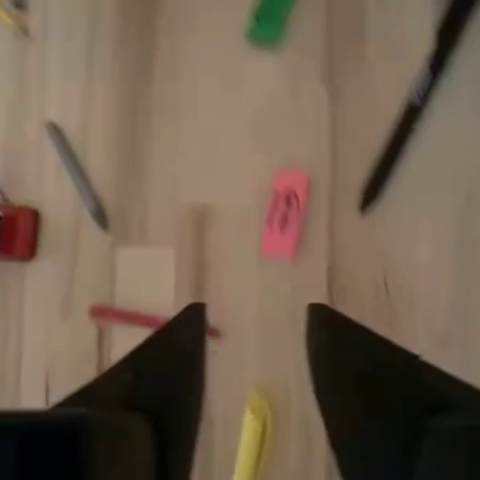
1. If the camera pans right, will the black pen near (387, 163) drift toward the middle of the frame? Return JSON.
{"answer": "yes"}
2. Which thirds line would the black pen near (387, 163) have to cross the centre of the frame to reach: left or right? Return JSON.
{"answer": "left"}
3. If the photo were rotated 90 degrees clockwise, which would be further right: the pink eraser near (284, 221) or the green eraser near (266, 34)? Return JSON.
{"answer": "the green eraser"}
4. Turn the image a quarter turn counterclockwise. Which of the pink eraser near (284, 221) or the yellow pen near (256, 416) would then be further right? Return JSON.
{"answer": "the yellow pen"}
